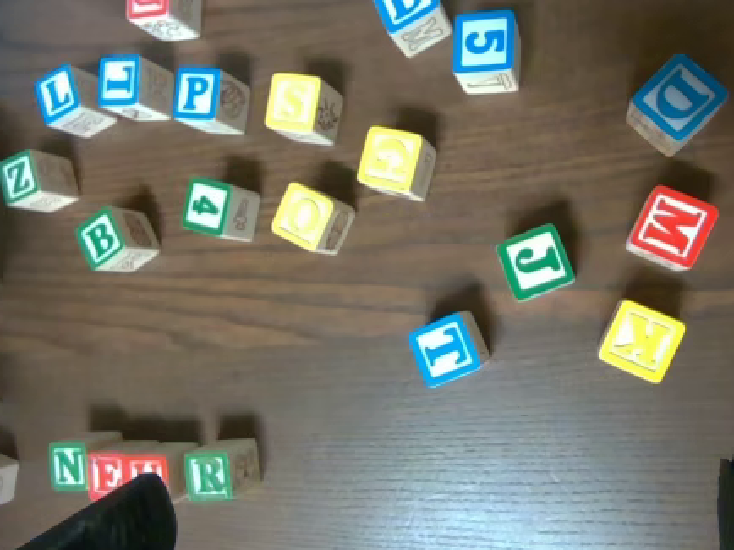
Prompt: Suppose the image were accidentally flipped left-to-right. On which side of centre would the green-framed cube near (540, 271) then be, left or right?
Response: Left

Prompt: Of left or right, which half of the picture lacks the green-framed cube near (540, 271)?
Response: Left

